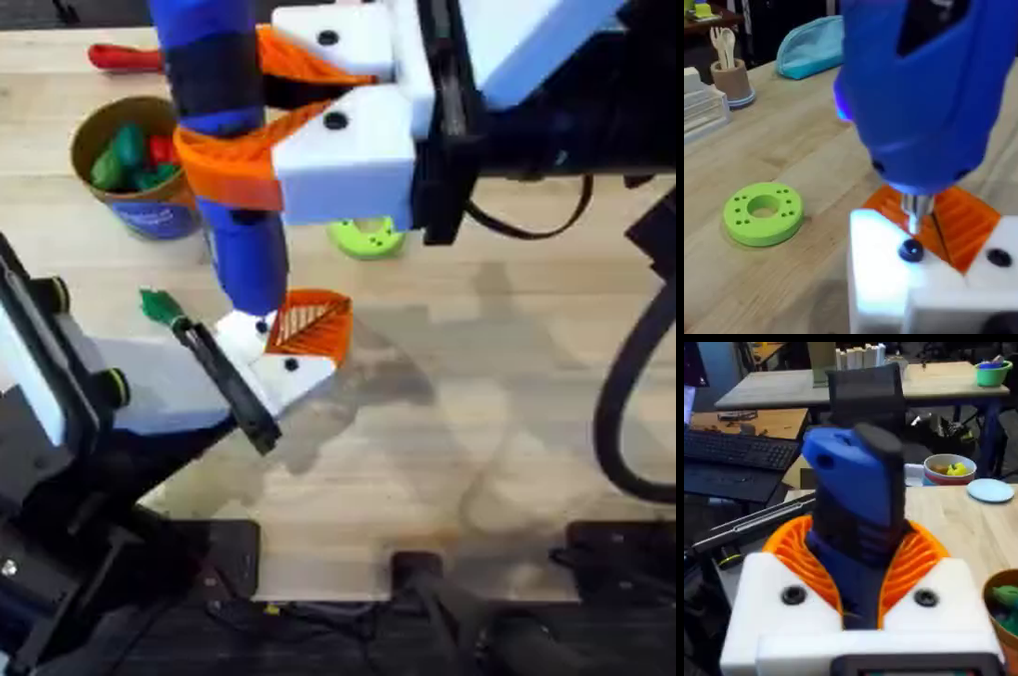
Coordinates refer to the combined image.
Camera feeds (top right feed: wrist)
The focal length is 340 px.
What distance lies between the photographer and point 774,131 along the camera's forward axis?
1.779 ft

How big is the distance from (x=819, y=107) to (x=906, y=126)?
21.42 inches

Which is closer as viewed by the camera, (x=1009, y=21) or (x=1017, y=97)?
(x=1009, y=21)

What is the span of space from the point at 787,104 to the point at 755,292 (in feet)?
1.256

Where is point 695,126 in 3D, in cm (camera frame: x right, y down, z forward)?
(-24.4, -6.3, 52.0)

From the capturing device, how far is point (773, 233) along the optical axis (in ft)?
1.147

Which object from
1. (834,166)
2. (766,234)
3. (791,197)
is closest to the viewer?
(766,234)

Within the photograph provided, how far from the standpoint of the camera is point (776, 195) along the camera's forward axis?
39.3cm

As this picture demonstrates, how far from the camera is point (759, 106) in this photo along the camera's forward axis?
0.610m

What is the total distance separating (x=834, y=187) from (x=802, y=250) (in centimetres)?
10.9

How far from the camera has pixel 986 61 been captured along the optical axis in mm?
77

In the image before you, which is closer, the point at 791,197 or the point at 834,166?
the point at 791,197

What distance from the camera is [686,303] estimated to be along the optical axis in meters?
0.301

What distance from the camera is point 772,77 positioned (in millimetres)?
709

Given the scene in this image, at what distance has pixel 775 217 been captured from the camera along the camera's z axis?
36.5 centimetres

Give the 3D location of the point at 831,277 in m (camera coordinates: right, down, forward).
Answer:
(-0.019, 0.109, 0.332)

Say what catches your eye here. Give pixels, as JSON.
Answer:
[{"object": "white angular plastic holder block", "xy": [947, 277]}]

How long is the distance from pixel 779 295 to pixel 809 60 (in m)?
0.519
